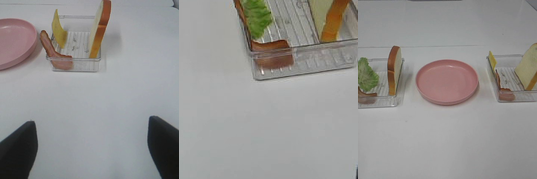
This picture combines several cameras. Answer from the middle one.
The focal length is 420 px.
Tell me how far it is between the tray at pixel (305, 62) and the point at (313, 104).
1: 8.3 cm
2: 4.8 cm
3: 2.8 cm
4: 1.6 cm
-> 2
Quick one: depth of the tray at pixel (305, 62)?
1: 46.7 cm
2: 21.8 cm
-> 1
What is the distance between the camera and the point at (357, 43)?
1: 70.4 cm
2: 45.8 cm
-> 2
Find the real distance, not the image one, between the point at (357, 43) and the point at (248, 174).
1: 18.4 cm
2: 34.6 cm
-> 1
